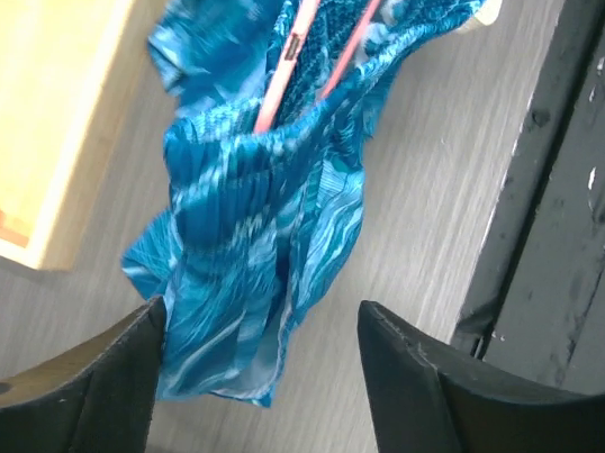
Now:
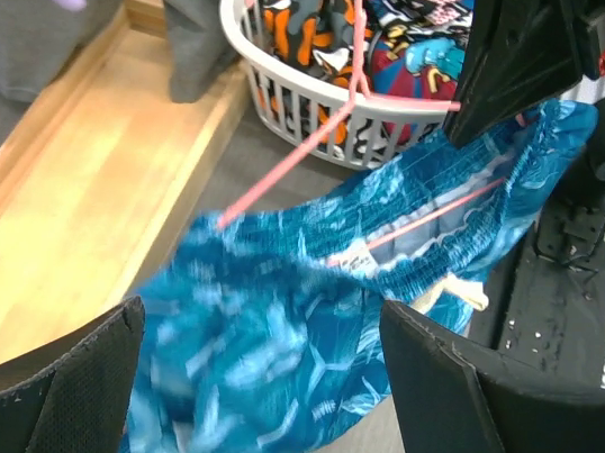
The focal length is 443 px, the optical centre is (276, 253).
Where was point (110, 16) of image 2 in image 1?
out of view
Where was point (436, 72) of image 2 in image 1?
out of view
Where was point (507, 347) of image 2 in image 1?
[590, 100]
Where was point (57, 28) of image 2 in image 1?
out of view
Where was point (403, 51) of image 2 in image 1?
out of view
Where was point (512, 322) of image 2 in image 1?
[600, 65]
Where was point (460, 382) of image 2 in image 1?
on the gripper
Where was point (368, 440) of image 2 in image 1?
[403, 224]
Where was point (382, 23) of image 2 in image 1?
out of view
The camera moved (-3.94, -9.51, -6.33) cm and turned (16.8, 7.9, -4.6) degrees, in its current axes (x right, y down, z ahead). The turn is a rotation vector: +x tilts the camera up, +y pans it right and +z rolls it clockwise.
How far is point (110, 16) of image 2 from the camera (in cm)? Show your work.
Same point in image 1: out of view, so can't triangulate
Estimated depth: about 53.6 cm
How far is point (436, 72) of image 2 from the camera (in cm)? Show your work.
Same point in image 1: out of view, so can't triangulate
Estimated depth: about 49.1 cm
